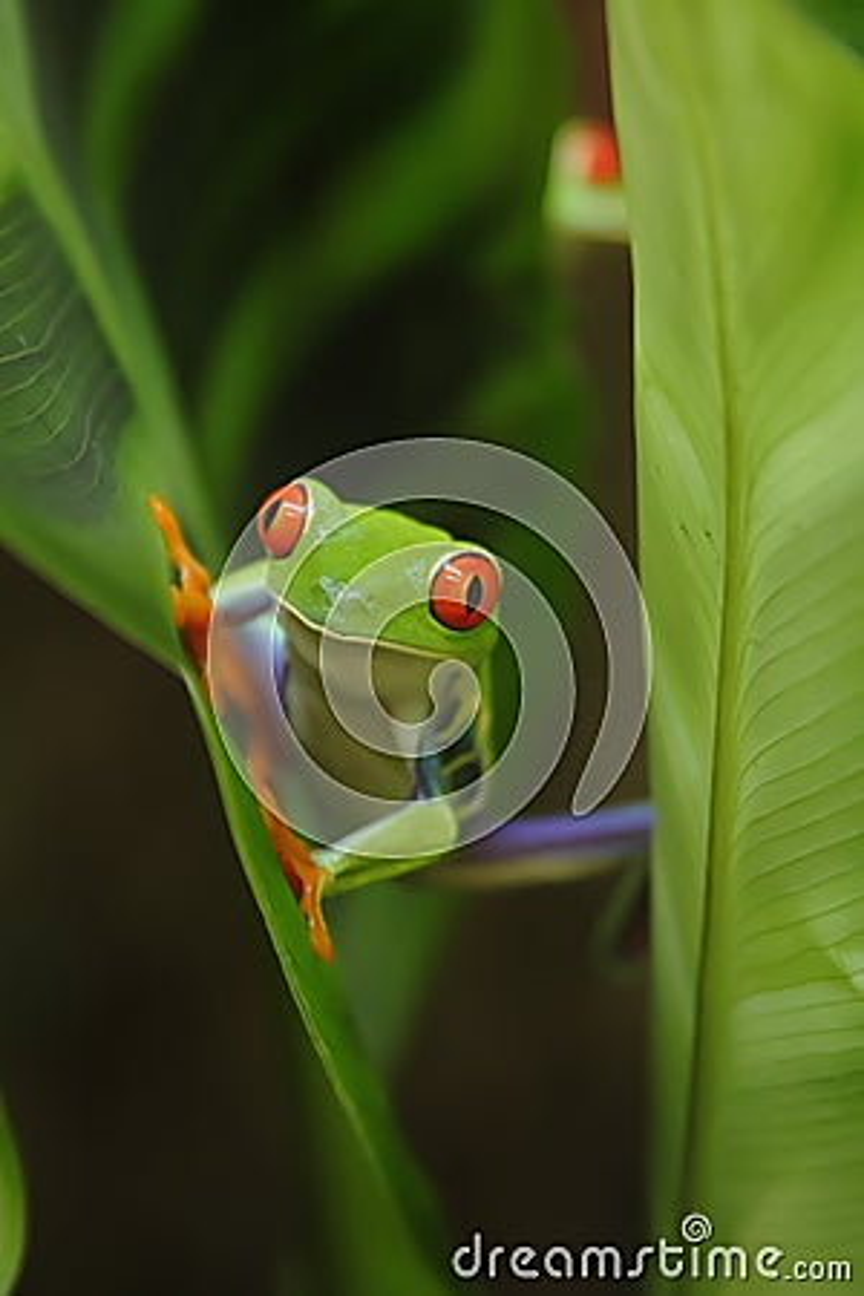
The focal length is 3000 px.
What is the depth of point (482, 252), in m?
0.36
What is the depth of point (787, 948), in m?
0.26
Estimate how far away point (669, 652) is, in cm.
25.4
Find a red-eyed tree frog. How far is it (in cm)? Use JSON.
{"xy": [398, 675], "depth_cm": 25.3}
